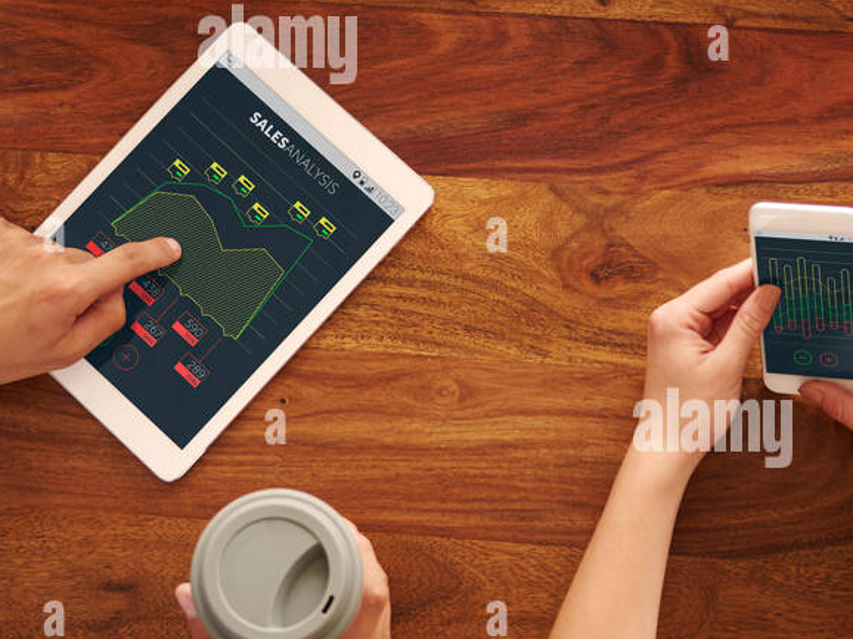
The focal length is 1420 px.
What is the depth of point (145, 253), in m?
0.863
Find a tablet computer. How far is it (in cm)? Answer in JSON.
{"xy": [233, 236], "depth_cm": 87.7}
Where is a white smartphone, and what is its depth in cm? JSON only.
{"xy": [815, 295], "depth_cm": 84.4}
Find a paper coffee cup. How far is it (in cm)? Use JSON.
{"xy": [276, 577], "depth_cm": 74.2}
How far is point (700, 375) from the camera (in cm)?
83.2
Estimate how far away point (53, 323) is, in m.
0.838
